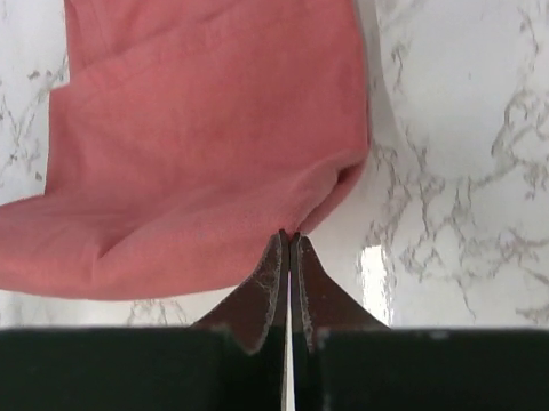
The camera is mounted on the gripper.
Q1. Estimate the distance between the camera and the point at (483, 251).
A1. 21.5 cm

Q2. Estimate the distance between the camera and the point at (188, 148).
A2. 29.2 cm

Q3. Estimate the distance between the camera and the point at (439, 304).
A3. 22.6 cm

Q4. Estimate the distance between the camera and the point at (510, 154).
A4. 20.8 cm

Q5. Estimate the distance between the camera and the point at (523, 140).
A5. 20.6 cm

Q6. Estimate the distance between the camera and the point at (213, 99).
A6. 27.9 cm

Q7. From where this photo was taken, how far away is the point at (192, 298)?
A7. 30.9 cm

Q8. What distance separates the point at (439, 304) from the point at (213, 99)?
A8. 17.7 cm

